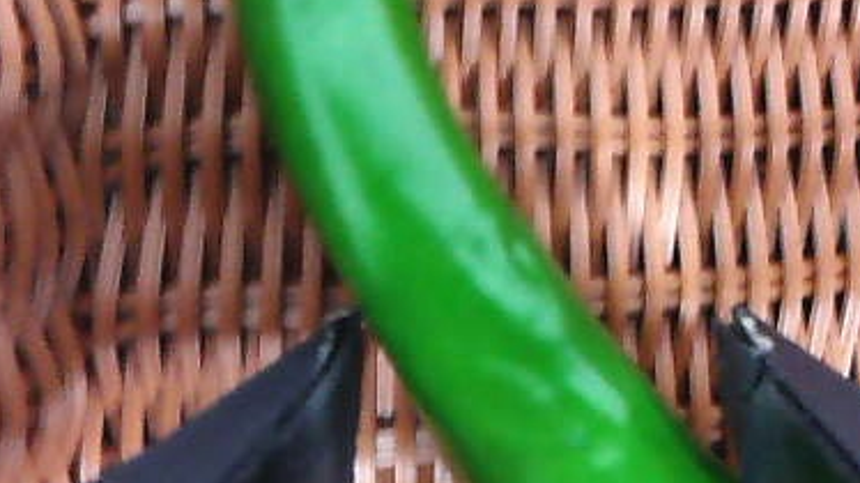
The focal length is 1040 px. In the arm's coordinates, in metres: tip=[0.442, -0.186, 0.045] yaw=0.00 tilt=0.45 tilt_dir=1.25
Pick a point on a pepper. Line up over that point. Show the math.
Pepper: pixel (415, 203)
Where the gripper would land: (543, 345)
Offset right in the picture ≈ -0.016 m
Offset up in the picture ≈ 0.018 m
Picture right, in the arm's axes = (cos(yaw), sin(yaw)) = (cos(0.00), sin(0.00)) = (1.000, 0.000)
Picture up, in the arm's axes = (-sin(yaw), cos(yaw)) = (0.000, 1.000)
Move = offset right × picture right + offset up × picture up = -0.016 × (1.000, 0.000) + 0.018 × (0.000, 1.000) = (-0.016, 0.018) m
Target = tip + move = (0.442, -0.186) + (-0.016, 0.018) = (0.426, -0.168) m
Distance to move = √((-0.016)² + 0.018²) = 0.024 m
Lined up before the move (within 0.02 m)? 0.024 ≥ 0.02, so no
